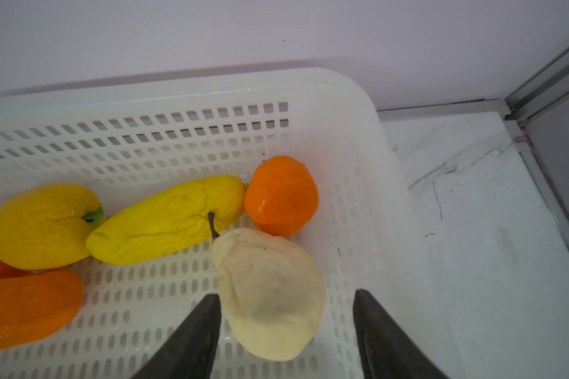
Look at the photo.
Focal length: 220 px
Q1. In the direction the fingers point, how far is the long yellow fruit near [166, 222] ahead of the jaws? Tell me briefly.
A1. Still 71 mm.

Q2. How far do the fingertips need to slide left or right to match up with the cream bulb near [270, 293]? Tell me briefly.
A2. About 7 mm left.

Q3. Robot, how far up or down in your own frame do you need to shift to line up with the orange ball near [281, 194]? Tell me briefly.
A3. Offset is 3 mm up.

